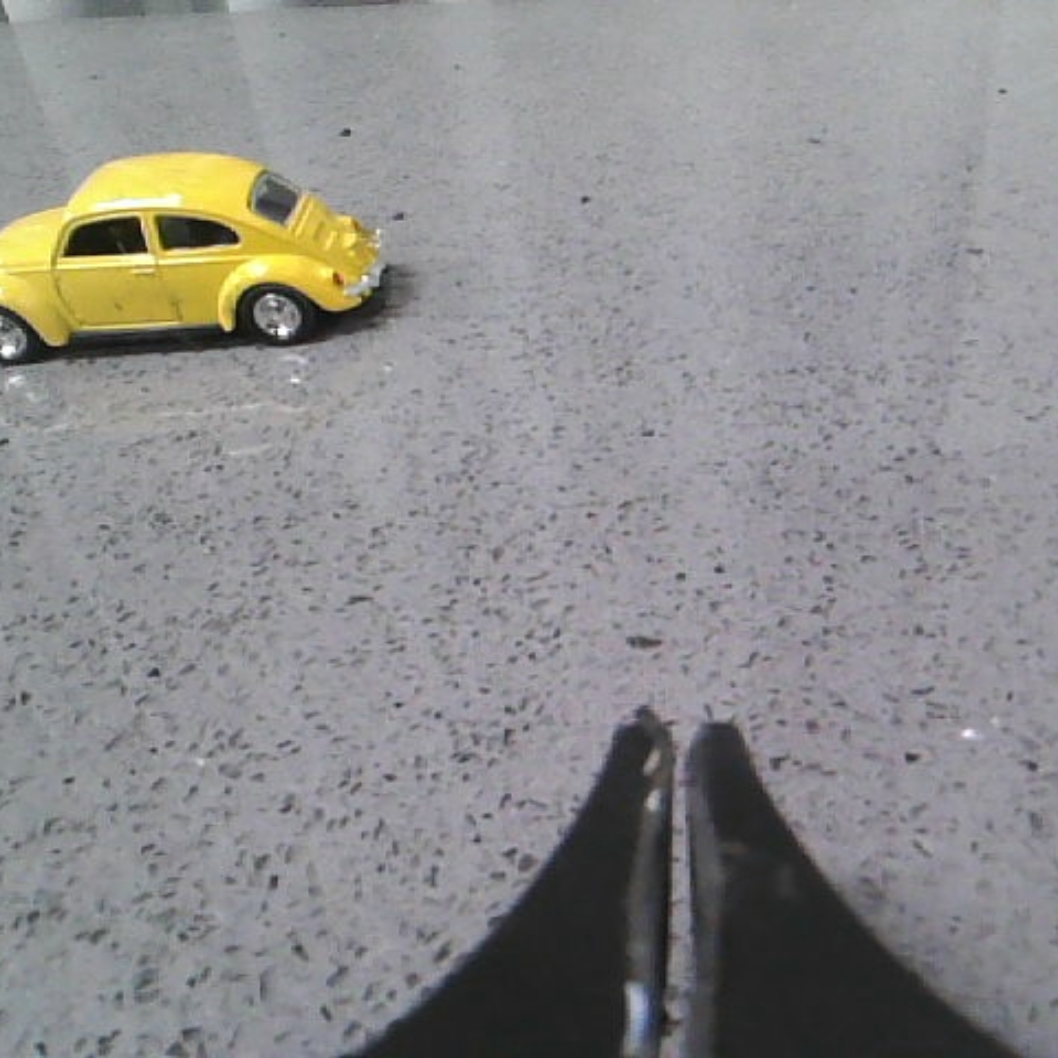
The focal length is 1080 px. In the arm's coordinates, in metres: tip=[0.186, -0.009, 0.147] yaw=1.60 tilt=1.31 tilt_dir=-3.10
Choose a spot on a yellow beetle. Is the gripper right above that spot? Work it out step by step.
Yellow beetle: pixel (168, 241)
Spot straight below the gripper: (695, 992)
Offset right in the picture ≈ -0.123 m
Offset up in the picture ≈ 0.184 m
Picture right, in the arm's axes = (cos(yaw), sin(yaw)) = (cos(1.60), sin(1.60)) = (-0.029, 1.000)
Picture up, in the arm's axes = (-sin(yaw), cos(yaw)) = (-1.000, -0.029)
Move = offset right × picture right + offset up × picture up = -0.123 × (-0.029, 1.000) + 0.184 × (-1.000, -0.029) = (-0.180, -0.128) m
New position = tip + move = (0.186, -0.009) + (-0.180, -0.128) = (0.006, -0.137) m
Distance to move = √((-0.180)² + (-0.128)²) = 0.221 m
Lined up (within 0.02 m)? 0.221 ≥ 0.02, so no
